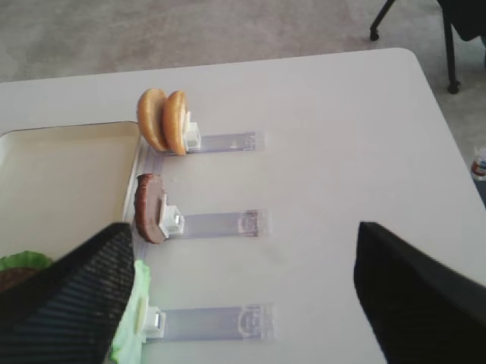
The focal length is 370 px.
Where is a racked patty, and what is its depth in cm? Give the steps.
Location: (149, 208)
Opposite edges: (148, 173), (150, 242)
Apparent size = √((150 − 148)² + (242 − 173)²) = 69 px
Physical size ≈ 8.1 cm
Distance from the camera = focal length × physical size ÷ apparent size = 370 × 8.1 ÷ 69 = 43.4 cm
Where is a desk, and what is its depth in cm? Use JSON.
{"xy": [342, 151], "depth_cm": 55.2}
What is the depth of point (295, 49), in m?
2.132
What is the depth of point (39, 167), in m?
0.600
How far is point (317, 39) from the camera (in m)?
2.165
